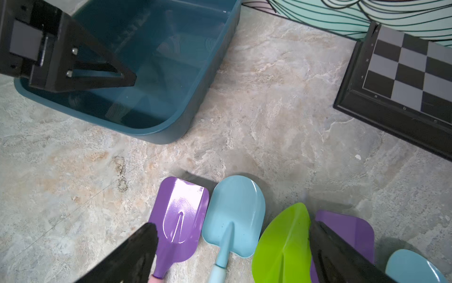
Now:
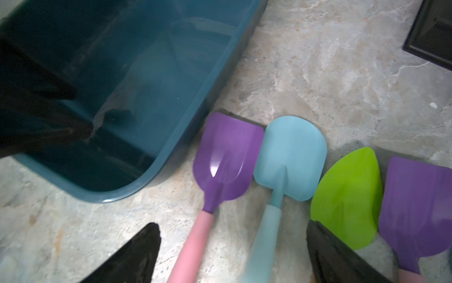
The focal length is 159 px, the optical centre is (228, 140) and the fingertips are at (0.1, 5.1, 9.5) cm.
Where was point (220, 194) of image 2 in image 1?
[172, 256]
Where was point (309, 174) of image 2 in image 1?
[252, 230]
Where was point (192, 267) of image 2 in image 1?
out of view
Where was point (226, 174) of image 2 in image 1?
[178, 235]
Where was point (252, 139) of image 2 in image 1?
[201, 202]
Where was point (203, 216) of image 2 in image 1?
[152, 281]
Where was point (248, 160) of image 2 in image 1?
[198, 222]
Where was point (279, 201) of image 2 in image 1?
[224, 261]
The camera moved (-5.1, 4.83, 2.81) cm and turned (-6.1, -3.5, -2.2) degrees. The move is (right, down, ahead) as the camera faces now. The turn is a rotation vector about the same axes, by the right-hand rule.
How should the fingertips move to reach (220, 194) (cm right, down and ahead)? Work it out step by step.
Same point in image 1: (172, 256)
Lens distortion: small
With the camera's turn undone = (172, 256) rotated by (6.1, 3.5, 2.2) degrees = (182, 228)
Disparity in x = 182 - 220 = -38 px
Pixels from centre = 182 - 228 = -46 px
Depth = (focal length · move right - pixels from centre · move ahead) / disparity = (159 · (-5.1) - (-46) · 2.81) / (-38) = (-810.9 - (-129.26)) / (-38) = -681.64 / (-38) = 17.9 cm
Right of the camera ≈ -0.9 cm
Down from the camera ≈ 5.7 cm
From the fingertips = (right, down, depth) - fingertips = (-0.9, 5.7, 17.9) - (0.1, 5.1, 9.5) = (-1.0, 0.6, 8.4) cm
If I closed now, would that point be between the fingertips? no
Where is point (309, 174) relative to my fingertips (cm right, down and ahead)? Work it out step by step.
Same point in image 1: (252, 230)
Lens distortion: small
With the camera's turn undone = (252, 230) rotated by (6.1, 3.5, 2.2) degrees = (257, 211)
Disparity in x = 257 - 309 = -52 px
Pixels from centre = 257 - 228 = 29 px
Depth = (focal length · move right - pixels from centre · move ahead) / disparity = (159 · (-5.1) - 29 · 2.81) / (-52) = (-810.9 - 81.49) / (-52) = -892.39 / (-52) = 17.2 cm
Right of the camera ≈ 8.8 cm
Down from the camera ≈ 3.4 cm
From the fingertips = (right, down, depth) - fingertips = (8.8, 3.4, 17.2) - (0.1, 5.1, 9.5) = (8.7, -1.7, 7.7) cm
If I closed now, would that point be between the fingertips? no
